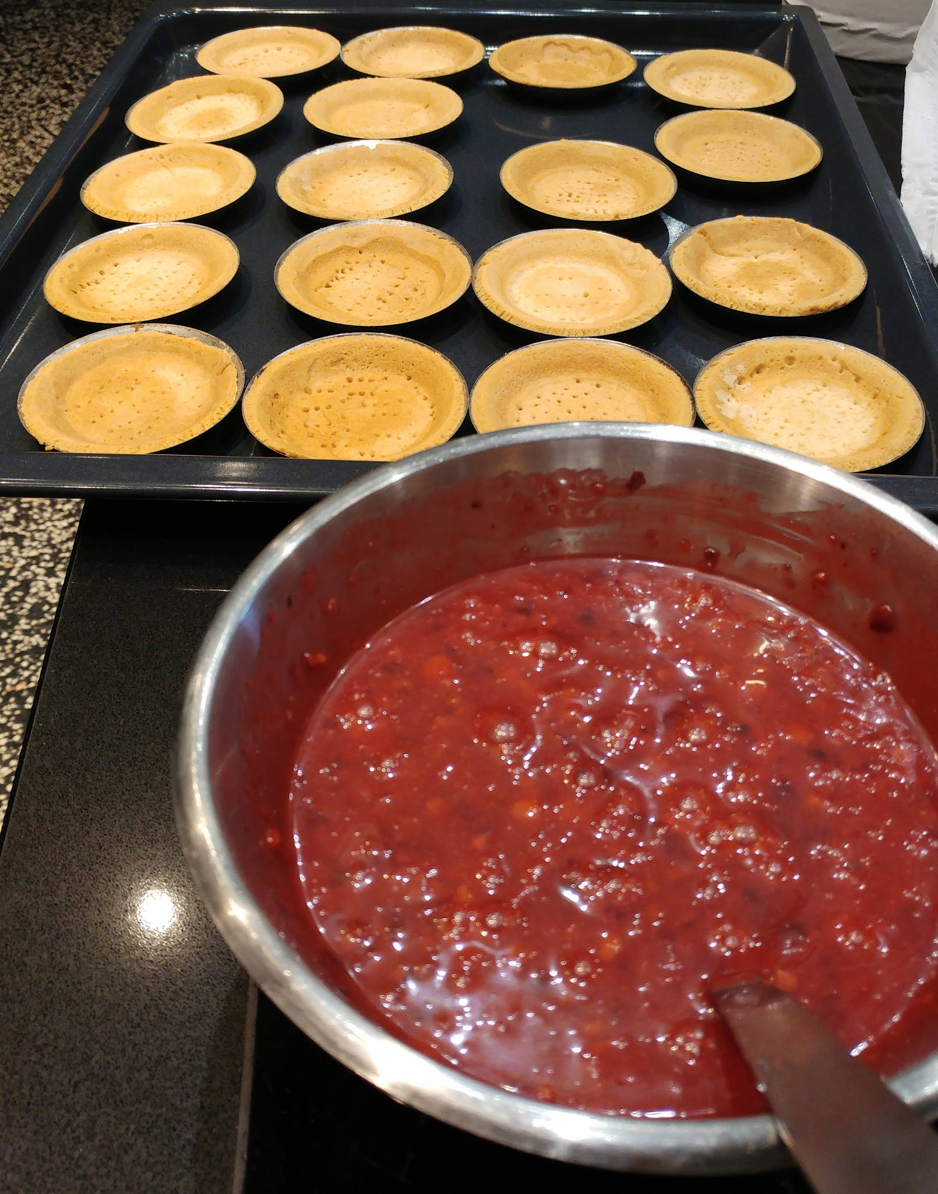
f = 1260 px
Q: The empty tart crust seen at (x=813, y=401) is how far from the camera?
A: 55 cm.
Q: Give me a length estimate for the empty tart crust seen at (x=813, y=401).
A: 10 cm.
